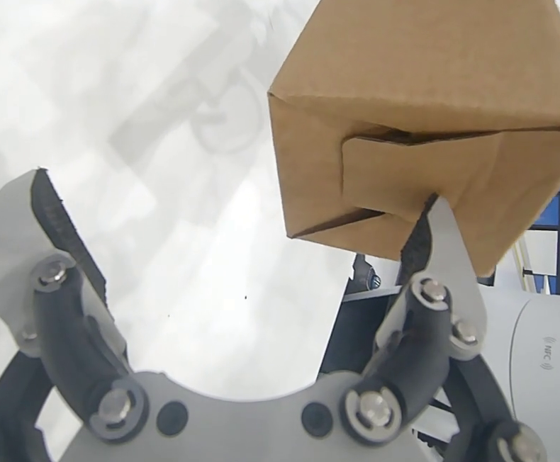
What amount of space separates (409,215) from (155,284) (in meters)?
0.181

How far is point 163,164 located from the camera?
0.773ft

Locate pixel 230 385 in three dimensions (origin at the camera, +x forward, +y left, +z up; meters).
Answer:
(0.308, 0.043, -0.132)

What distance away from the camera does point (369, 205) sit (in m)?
0.128

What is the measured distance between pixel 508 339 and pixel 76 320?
1.739ft

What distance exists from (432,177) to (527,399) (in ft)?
1.487

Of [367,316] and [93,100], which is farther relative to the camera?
[367,316]

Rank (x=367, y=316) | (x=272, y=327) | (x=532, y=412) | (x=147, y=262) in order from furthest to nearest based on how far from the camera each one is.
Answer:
1. (x=367, y=316)
2. (x=532, y=412)
3. (x=272, y=327)
4. (x=147, y=262)

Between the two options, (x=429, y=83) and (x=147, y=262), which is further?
(x=147, y=262)

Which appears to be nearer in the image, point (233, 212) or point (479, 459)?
point (479, 459)

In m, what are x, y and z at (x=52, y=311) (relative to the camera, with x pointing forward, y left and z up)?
(0.067, 0.046, -0.017)

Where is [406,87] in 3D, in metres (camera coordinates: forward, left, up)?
(0.087, -0.034, 0.038)

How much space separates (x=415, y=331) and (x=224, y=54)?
0.876 ft

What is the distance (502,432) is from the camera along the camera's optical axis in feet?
0.241

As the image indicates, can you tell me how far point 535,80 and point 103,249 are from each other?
221mm

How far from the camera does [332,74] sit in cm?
9.5

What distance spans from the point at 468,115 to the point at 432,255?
3.8cm

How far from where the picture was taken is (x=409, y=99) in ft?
0.281

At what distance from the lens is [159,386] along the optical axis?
6.3 cm

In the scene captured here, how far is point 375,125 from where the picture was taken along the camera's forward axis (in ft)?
0.310

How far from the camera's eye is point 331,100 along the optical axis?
3.60 inches

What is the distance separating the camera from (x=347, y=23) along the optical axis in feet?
0.346

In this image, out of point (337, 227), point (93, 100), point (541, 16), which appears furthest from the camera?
point (93, 100)
